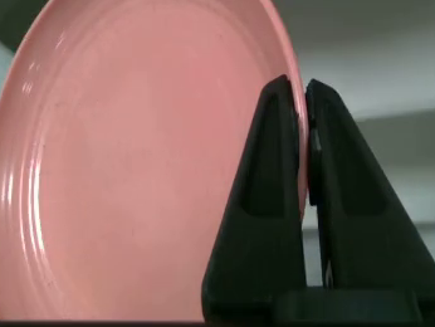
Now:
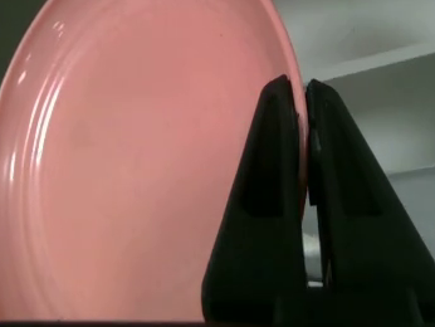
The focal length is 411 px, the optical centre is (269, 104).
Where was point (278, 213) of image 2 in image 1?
on the gripper
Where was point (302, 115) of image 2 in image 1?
on the gripper
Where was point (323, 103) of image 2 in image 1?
on the gripper
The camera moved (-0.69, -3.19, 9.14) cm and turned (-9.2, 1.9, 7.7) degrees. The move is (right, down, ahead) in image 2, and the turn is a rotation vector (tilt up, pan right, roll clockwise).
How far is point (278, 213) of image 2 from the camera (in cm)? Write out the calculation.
In image 1: it moves with the camera, so can't triangulate
Depth by eye ~ 8.3 cm
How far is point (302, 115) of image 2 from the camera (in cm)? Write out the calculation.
In image 1: it moves with the camera, so can't triangulate
Depth by eye ~ 10.4 cm
